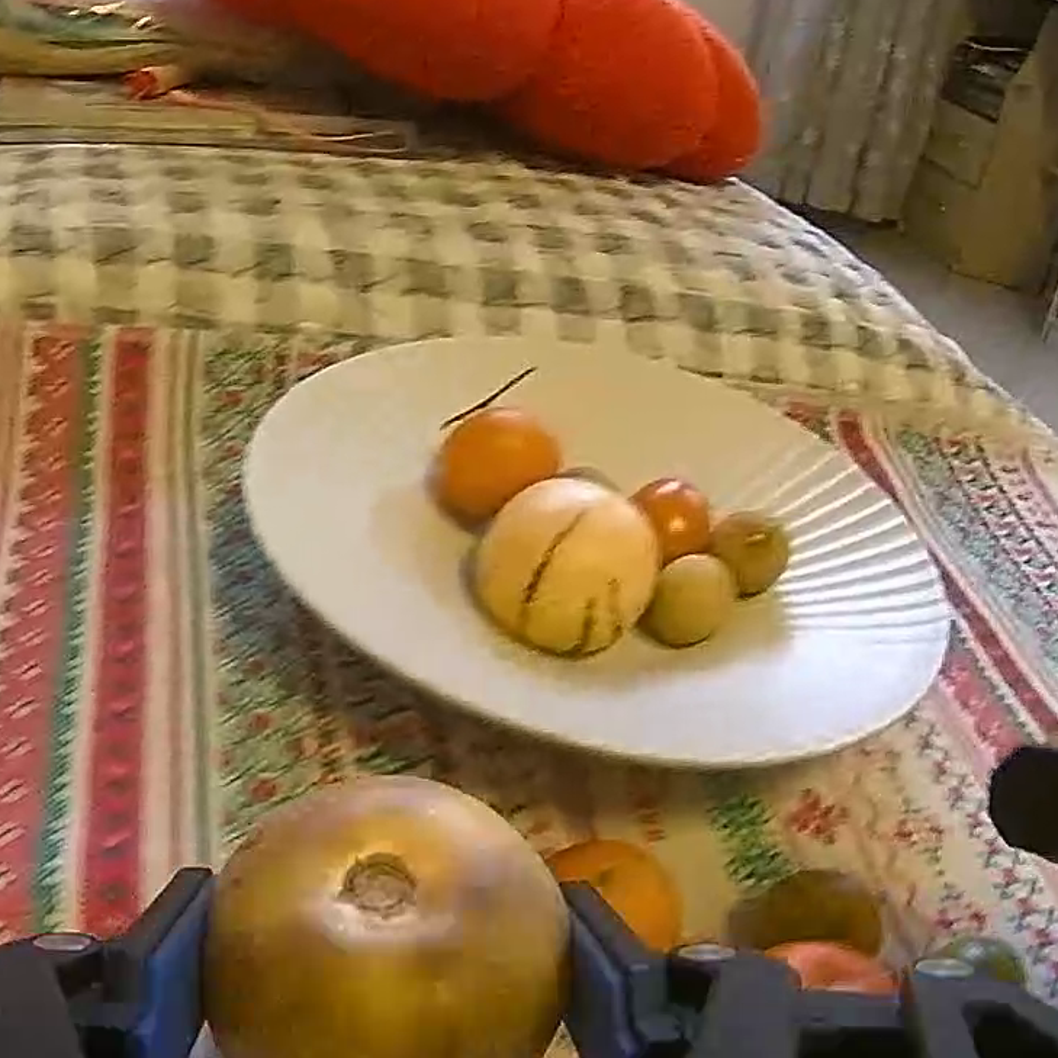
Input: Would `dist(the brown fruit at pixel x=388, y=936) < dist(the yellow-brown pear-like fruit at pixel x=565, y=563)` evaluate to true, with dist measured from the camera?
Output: yes
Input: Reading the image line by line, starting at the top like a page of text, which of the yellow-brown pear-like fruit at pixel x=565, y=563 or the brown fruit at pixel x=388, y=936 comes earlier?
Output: the yellow-brown pear-like fruit
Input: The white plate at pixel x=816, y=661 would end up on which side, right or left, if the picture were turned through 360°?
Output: right
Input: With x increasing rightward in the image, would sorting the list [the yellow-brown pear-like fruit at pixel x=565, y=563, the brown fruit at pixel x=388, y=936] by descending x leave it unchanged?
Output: yes
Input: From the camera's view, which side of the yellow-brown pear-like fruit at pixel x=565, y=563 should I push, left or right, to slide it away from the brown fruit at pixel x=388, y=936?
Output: left
